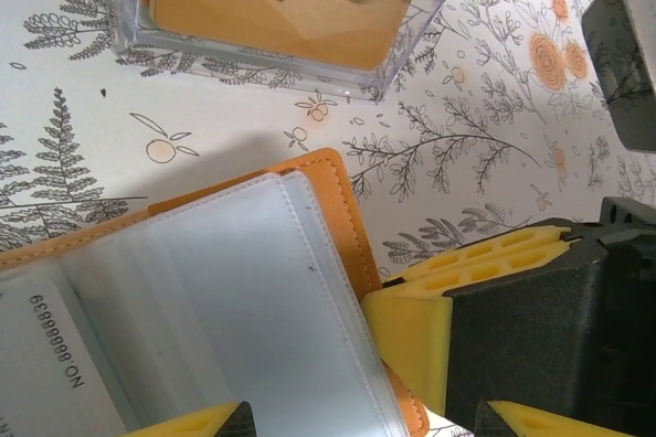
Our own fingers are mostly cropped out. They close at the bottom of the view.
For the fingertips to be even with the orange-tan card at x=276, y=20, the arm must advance 10 centimeters.
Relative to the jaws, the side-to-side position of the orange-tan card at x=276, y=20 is 3 centimeters to the left.
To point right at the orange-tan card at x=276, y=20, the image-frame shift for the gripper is up.
